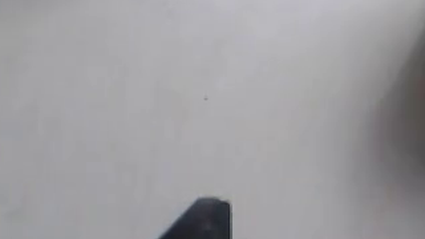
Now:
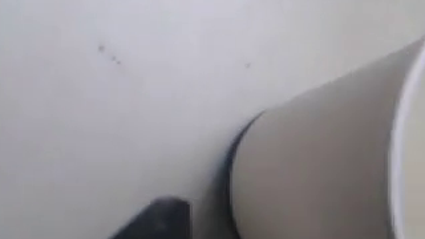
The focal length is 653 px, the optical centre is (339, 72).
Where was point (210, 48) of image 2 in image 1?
out of view
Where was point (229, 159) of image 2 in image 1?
out of view
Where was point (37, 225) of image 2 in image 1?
[325, 32]
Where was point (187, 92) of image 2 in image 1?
out of view
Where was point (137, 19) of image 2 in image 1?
out of view
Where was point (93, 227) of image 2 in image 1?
[358, 36]
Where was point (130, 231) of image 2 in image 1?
on the gripper
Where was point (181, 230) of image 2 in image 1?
on the gripper
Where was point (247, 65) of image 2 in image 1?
out of view
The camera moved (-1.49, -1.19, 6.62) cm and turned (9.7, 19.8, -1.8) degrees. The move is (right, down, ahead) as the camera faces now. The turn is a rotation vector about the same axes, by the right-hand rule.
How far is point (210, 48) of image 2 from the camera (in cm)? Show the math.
Match in image 1: out of view, so can't triangulate
Depth ≈ 19.4 cm
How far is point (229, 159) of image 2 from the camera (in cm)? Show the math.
Match in image 1: out of view, so can't triangulate
Depth ≈ 18.6 cm
